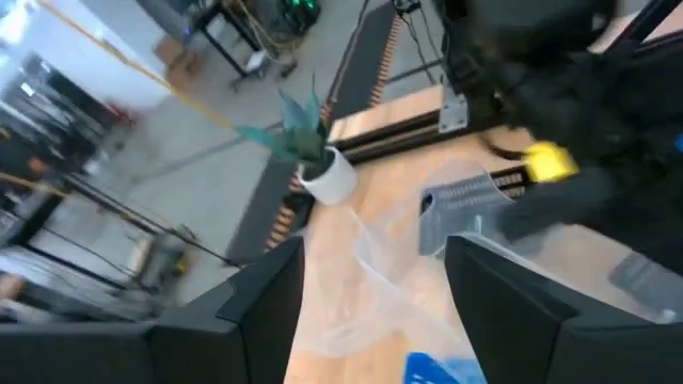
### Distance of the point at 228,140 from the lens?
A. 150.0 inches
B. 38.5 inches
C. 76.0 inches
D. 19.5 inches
A

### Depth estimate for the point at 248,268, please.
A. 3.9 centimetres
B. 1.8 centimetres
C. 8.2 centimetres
C

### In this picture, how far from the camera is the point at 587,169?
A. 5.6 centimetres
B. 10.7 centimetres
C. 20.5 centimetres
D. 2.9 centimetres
C

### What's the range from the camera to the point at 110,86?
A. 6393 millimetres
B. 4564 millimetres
B

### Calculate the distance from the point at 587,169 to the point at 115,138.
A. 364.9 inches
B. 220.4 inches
B

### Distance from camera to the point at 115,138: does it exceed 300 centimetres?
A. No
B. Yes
B

